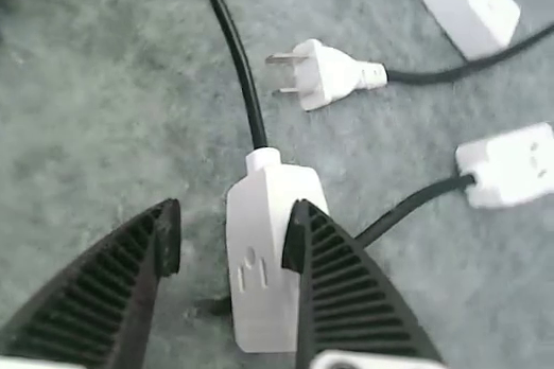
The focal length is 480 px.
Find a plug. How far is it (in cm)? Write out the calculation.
Location: (328, 74)
Edge pixels: (317, 40), (337, 99)
Apparent size = √((337 - 317)² + (99 - 40)²) = 62 px
Actual size ≈ 2.2 cm
Distance = focal length · actual size / apparent size = 480 · 2.2 / 62 = 17.0 cm
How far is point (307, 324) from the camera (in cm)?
8.8
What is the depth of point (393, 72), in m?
0.199
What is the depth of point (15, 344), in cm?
7.9
